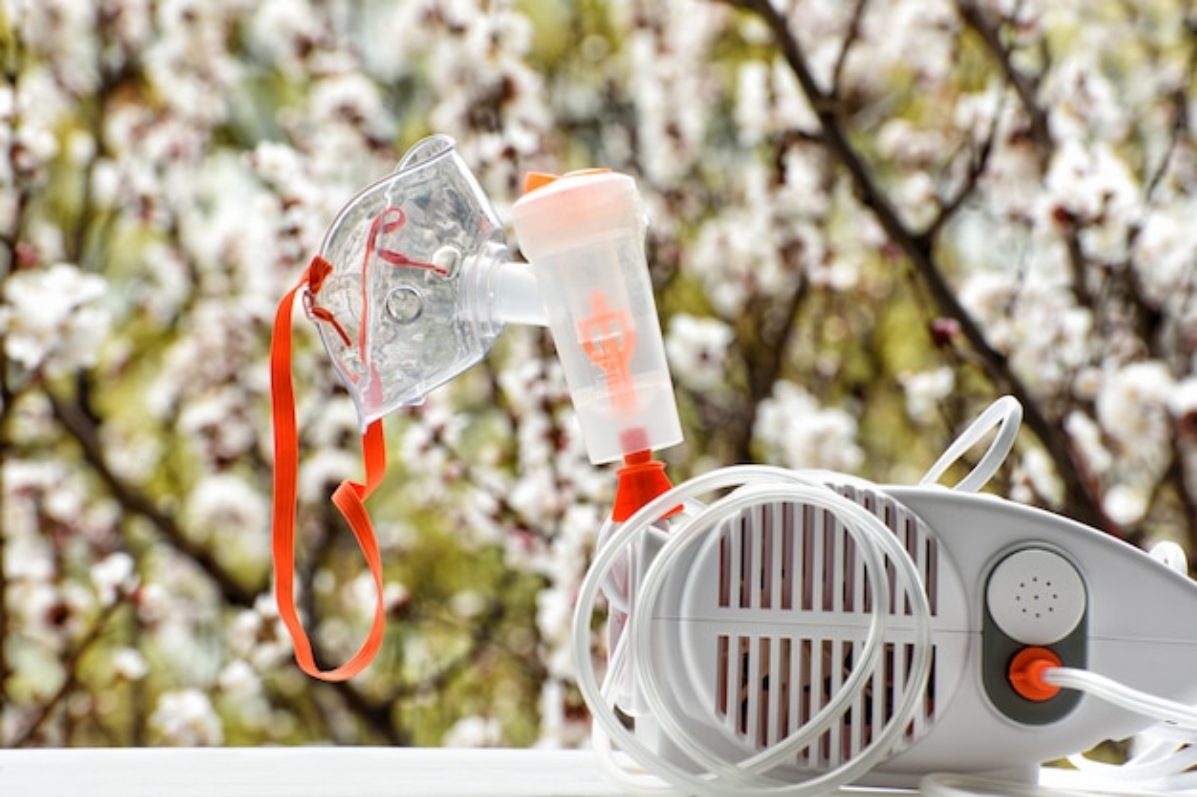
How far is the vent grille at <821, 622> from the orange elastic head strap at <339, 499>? around 0.163 m
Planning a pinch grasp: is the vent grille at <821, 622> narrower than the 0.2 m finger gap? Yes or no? yes
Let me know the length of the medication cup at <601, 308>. around 0.092 m
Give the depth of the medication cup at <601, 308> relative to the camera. around 0.655 m
